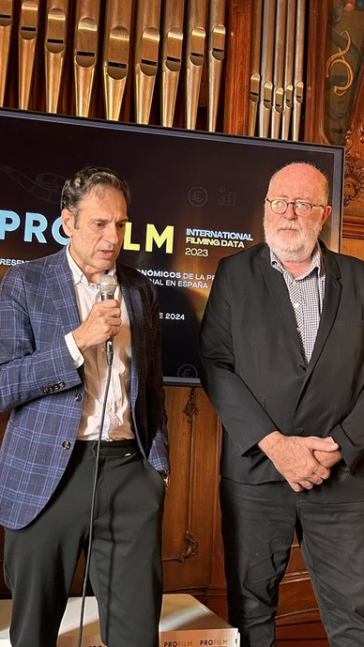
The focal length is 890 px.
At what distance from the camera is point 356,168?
458cm

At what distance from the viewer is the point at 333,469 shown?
2468mm

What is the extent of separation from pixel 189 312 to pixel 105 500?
69.4 inches

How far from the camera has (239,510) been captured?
8.31 feet

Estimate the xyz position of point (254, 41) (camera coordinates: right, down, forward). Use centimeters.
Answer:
(35, -134, 418)

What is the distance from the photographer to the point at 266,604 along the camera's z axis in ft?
8.43

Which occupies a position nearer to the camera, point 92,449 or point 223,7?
point 92,449

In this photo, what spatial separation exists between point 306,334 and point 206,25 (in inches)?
83.8

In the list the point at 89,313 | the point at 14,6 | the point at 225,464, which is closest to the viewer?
the point at 89,313

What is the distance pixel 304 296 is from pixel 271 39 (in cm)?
211

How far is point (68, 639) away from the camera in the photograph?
7.91 ft

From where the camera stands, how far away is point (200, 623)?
2.59 m

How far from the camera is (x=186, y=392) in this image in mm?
4135

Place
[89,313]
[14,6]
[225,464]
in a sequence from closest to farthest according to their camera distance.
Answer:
[89,313] → [225,464] → [14,6]

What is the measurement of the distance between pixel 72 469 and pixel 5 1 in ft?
7.78

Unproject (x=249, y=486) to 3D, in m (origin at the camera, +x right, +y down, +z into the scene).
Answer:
(0.18, 0.45, 2.52)

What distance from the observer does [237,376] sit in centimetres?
256

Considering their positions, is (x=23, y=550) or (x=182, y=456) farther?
(x=182, y=456)

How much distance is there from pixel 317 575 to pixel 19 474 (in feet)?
2.98

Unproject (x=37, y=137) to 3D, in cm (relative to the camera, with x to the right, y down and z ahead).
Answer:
(-60, -77, 362)

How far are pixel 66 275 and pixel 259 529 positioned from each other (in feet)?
2.94

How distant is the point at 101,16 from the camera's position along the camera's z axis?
3934 mm

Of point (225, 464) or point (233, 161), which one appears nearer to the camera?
point (225, 464)
